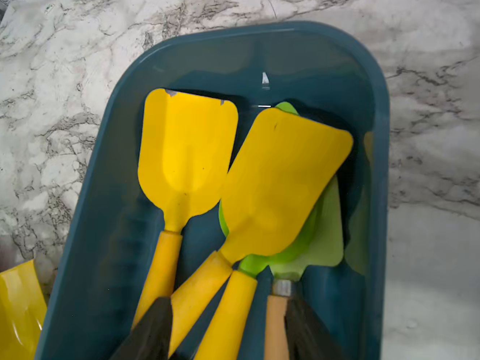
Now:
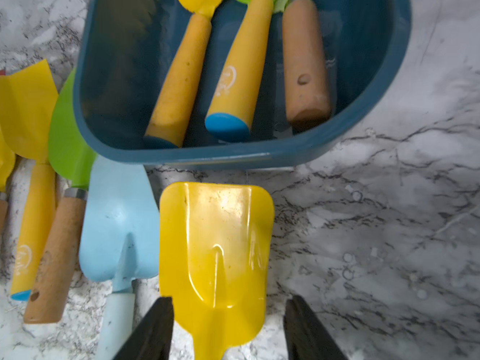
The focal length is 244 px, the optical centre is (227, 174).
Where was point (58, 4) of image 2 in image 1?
[50, 165]
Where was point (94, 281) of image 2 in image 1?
out of view
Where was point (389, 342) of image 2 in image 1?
out of view
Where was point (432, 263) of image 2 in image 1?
out of view
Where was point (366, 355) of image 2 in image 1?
out of view
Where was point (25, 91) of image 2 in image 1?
[13, 296]
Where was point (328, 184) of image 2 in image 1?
out of view
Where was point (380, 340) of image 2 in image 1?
out of view
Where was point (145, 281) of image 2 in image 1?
out of view
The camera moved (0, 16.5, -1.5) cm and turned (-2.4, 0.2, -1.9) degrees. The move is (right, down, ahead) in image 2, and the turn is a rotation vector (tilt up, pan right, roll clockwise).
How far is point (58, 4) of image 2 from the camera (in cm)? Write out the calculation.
Match in image 1: (50, 165)
Lens distortion: small, but non-square pixels can throw off triangulation
Estimated depth ≈ 29.7 cm
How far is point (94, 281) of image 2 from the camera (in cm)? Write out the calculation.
Match in image 1: out of view, so can't triangulate
Estimated depth ≈ 18.4 cm
